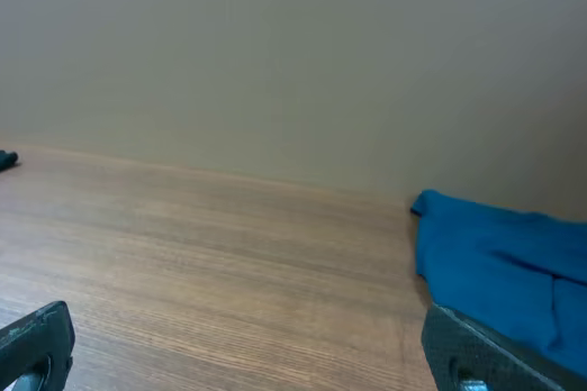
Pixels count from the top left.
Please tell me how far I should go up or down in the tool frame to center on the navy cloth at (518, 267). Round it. down by 7 inches
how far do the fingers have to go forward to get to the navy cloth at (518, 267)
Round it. 10 inches
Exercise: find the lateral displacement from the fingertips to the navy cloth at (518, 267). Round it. right by 12 inches
